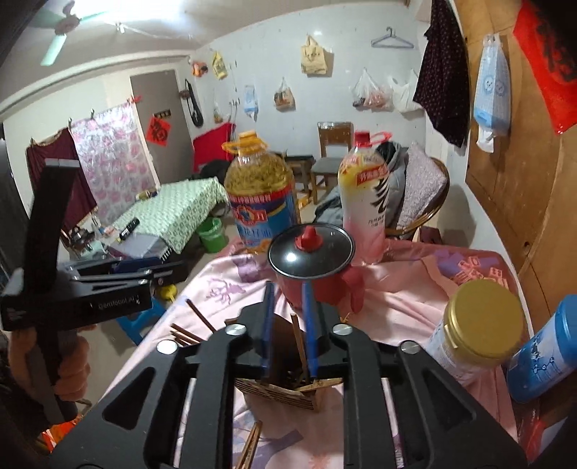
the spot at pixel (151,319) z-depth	1.347 m.
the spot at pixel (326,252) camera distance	0.400 m.
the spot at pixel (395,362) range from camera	0.065 m.
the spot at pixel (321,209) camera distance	1.140 m.
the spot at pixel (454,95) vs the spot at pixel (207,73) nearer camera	The spot at pixel (454,95).
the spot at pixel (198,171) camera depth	2.571 m.
